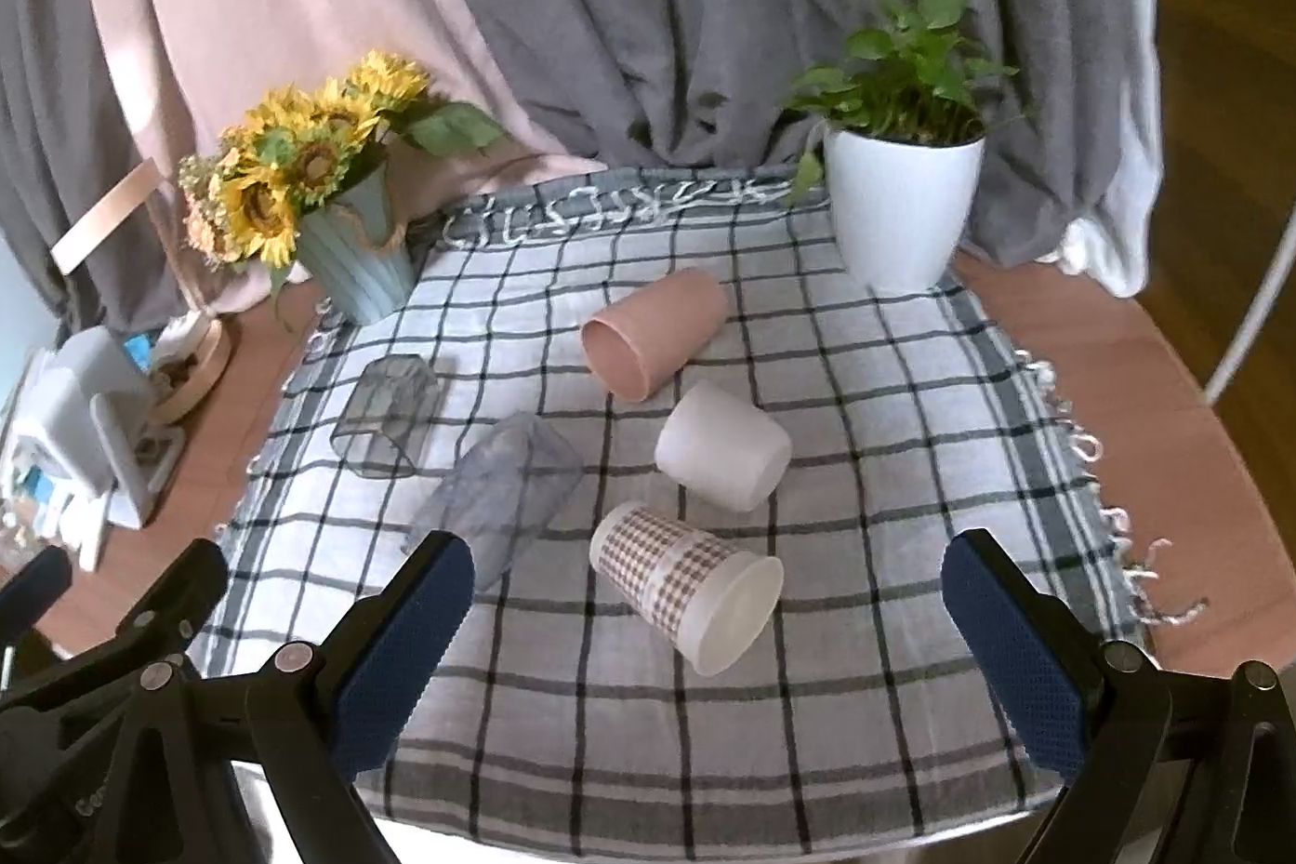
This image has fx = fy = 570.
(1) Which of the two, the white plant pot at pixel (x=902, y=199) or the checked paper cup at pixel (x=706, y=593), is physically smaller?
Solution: the checked paper cup
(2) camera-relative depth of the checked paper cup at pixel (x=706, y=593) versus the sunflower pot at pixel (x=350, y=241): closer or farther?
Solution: closer
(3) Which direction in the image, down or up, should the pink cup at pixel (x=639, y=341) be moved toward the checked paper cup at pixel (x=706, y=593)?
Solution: down
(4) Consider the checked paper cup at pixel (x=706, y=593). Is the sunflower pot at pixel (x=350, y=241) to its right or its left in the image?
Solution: left
